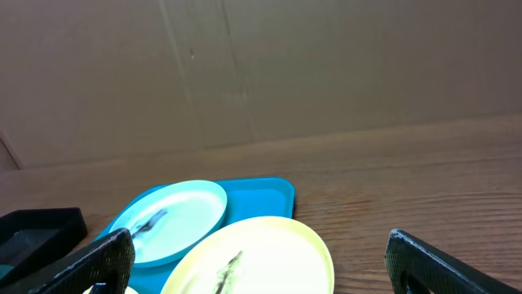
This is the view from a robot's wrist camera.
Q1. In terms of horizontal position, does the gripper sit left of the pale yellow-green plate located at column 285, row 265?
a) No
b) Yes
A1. b) Yes

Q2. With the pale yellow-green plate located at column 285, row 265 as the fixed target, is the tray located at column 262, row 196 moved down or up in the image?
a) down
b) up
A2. a) down

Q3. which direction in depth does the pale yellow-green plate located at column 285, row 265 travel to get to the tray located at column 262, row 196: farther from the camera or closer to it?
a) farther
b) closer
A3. a) farther

